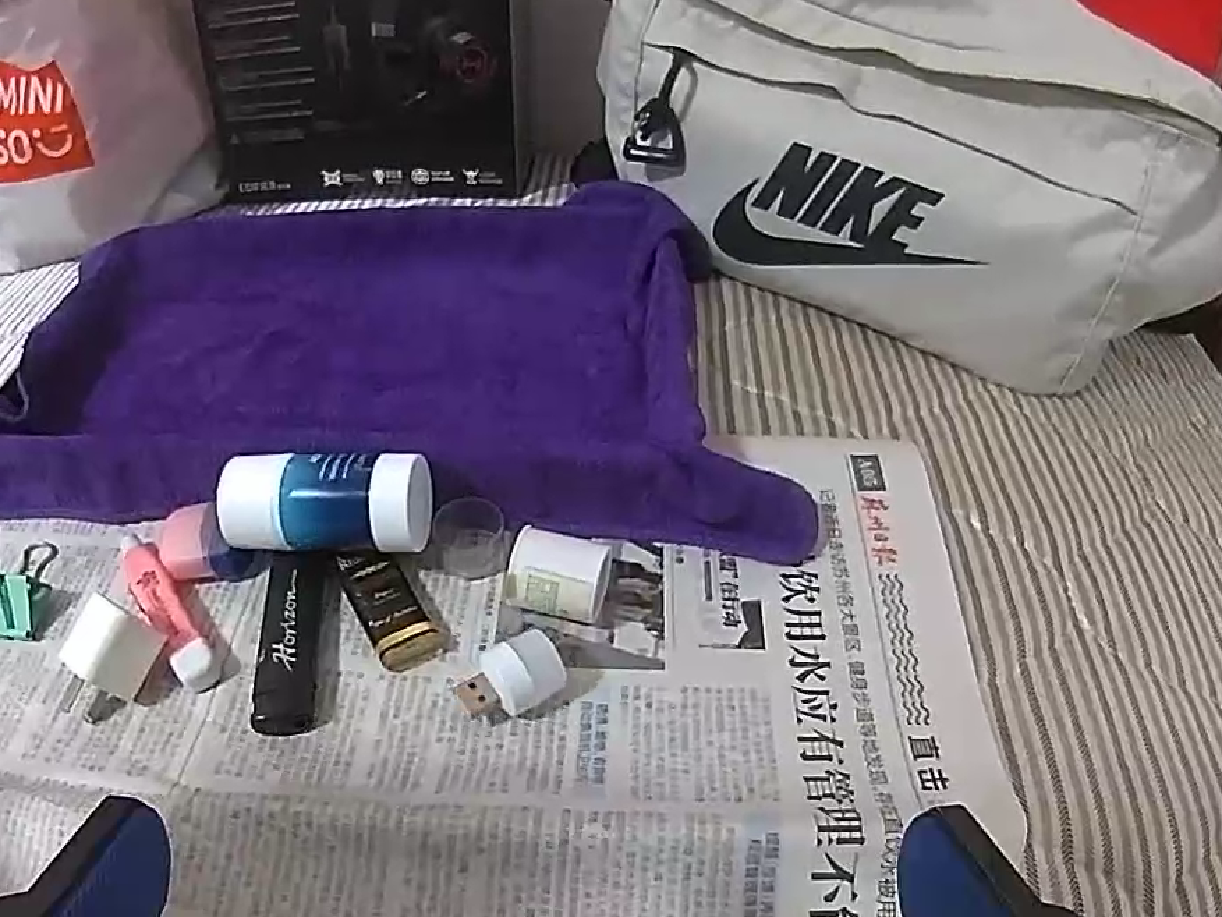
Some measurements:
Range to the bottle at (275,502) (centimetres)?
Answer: 29.8 centimetres
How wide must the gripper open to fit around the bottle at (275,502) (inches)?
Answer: 1.4 inches
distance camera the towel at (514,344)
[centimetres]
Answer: 41.6 centimetres
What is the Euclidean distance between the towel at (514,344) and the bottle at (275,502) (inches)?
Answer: 6.6 inches
